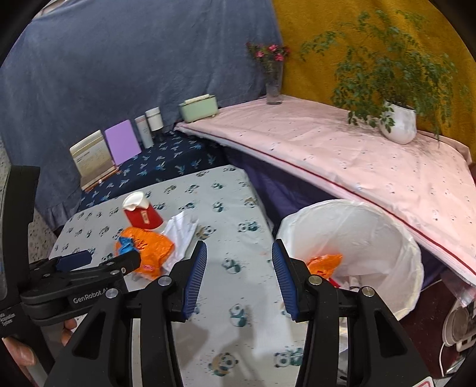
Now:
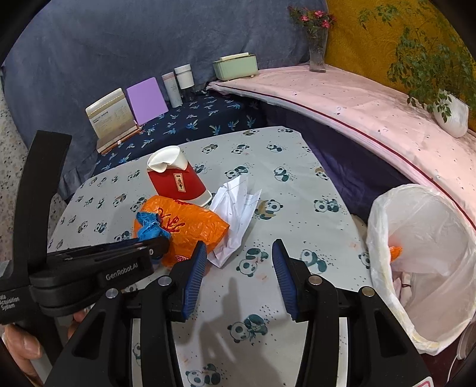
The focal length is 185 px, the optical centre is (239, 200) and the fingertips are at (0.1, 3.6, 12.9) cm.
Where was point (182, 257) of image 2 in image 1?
[147, 266]
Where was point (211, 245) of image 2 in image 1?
[163, 257]
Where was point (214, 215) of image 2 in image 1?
[165, 238]
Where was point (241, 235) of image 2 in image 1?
[184, 251]
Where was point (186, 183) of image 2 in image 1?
[149, 217]
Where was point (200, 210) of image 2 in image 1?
[157, 235]
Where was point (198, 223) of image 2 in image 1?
[155, 243]
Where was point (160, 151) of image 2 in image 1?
[131, 195]
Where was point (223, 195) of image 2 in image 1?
[171, 225]
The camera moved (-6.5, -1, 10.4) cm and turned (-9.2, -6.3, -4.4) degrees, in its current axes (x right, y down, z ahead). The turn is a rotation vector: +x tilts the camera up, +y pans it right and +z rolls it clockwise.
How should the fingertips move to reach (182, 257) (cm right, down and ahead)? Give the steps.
In image 1: (147, 266)
Lens distortion: too large to triangulate
Depth ~ 18.7 cm
Right of the camera ~ -6.2 cm
Down from the camera ~ 6.2 cm
From the fingertips = (right, down, depth) - fingertips = (-6.2, 6.2, 18.7) - (0.1, 3.6, 12.9) = (-6.3, 2.6, 5.8) cm
Would closing now pinch that exact spot? no
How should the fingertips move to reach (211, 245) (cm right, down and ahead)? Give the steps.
In image 1: (163, 257)
Lens distortion: too large to triangulate
Depth ~ 18.0 cm
Right of the camera = (x - centre x) * depth / focal length = (211 - 239) * 18.0 / 185 = -2.7 cm
Down from the camera = (y - centre y) * depth / focal length = (245 - 200) * 18.0 / 185 = 4.4 cm
From the fingertips = (right, down, depth) - fingertips = (-2.7, 4.4, 18.0) - (0.1, 3.6, 12.9) = (-2.8, 0.8, 5.1) cm
Would closing now pinch that exact spot? no
